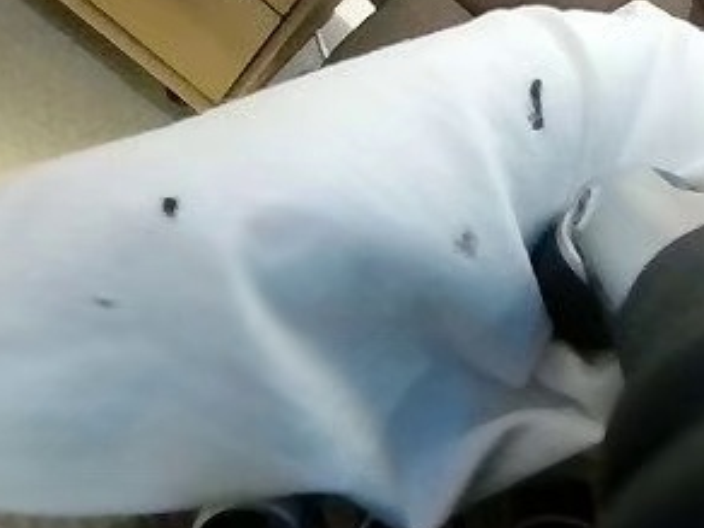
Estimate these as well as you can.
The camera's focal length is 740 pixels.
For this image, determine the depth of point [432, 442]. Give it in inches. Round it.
4
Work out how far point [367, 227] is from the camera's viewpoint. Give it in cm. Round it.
9
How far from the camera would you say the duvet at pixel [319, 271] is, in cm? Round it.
9
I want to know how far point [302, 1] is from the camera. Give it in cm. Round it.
61
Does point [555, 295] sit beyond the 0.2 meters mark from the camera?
No.
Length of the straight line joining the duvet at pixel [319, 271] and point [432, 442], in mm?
29
